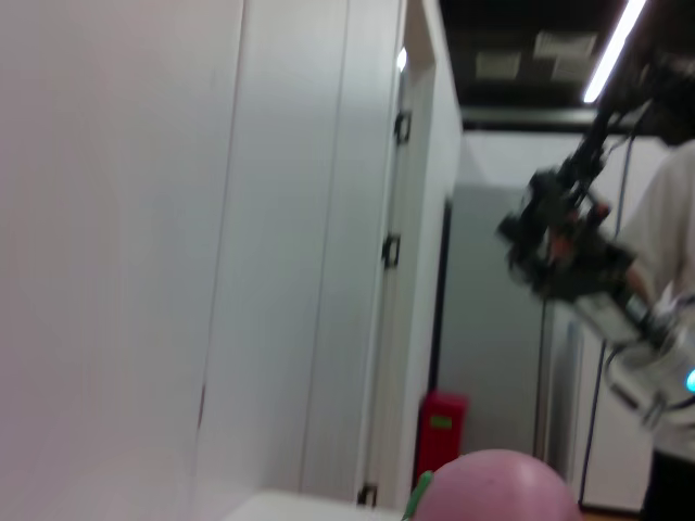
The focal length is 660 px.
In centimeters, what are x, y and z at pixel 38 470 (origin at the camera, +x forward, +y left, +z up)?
(42.6, 19.2, -13.3)

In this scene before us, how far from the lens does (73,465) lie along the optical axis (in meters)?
0.458

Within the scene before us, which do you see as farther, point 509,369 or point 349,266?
point 509,369

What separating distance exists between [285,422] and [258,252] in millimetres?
250

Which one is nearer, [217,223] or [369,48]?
[217,223]

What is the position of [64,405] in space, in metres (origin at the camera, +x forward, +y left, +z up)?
(0.444, 0.183, -0.095)

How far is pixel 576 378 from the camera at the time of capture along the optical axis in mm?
2142

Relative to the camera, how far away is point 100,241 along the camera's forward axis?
46.4 centimetres

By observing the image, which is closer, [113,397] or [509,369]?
[113,397]

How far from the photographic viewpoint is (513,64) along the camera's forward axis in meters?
2.686

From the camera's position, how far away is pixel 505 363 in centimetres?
214.4

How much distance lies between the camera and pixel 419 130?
1677 millimetres

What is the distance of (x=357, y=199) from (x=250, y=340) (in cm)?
43.7

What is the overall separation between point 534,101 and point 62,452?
2664mm

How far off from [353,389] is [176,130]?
723mm

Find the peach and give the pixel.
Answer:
[495,486]

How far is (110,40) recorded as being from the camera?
458mm

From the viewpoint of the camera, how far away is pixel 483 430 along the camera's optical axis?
2120mm
